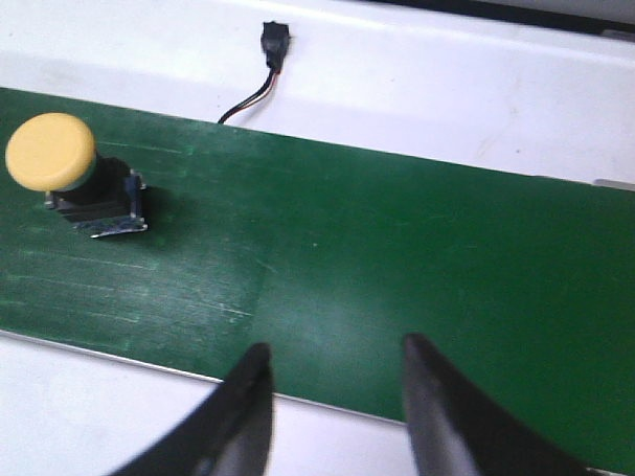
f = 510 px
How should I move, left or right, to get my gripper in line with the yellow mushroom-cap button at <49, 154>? Left.
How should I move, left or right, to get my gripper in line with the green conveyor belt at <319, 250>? Left.
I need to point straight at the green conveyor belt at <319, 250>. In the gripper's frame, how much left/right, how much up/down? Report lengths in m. Left 0.011 meters; down 0.035 meters.
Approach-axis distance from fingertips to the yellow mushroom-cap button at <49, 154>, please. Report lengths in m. 0.124 meters.
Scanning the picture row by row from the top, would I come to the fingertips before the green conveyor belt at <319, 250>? No.
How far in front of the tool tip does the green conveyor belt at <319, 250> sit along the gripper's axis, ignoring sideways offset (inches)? 6.6 inches.
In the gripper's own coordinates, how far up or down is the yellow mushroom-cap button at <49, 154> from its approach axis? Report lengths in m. Up 0.026 meters.
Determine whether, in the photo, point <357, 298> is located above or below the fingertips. Above.
